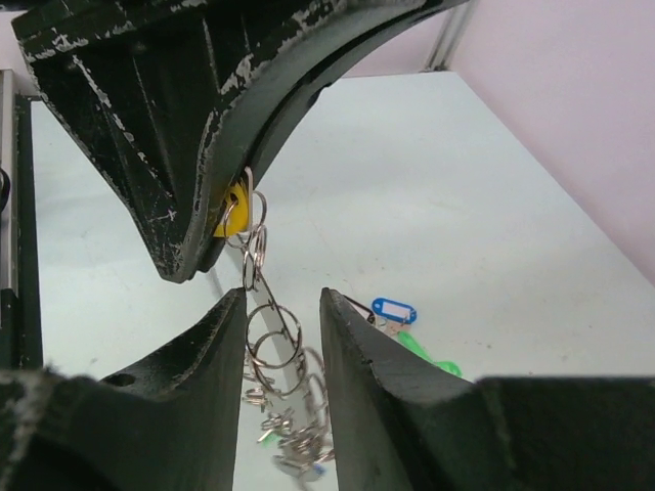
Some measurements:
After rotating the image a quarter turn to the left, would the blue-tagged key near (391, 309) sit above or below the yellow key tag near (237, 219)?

Above

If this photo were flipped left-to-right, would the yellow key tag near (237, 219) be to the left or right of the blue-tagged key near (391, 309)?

Right

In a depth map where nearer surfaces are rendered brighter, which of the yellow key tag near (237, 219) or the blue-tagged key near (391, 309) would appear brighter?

The yellow key tag

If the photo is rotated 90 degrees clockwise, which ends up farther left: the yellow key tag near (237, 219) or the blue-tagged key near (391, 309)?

The blue-tagged key

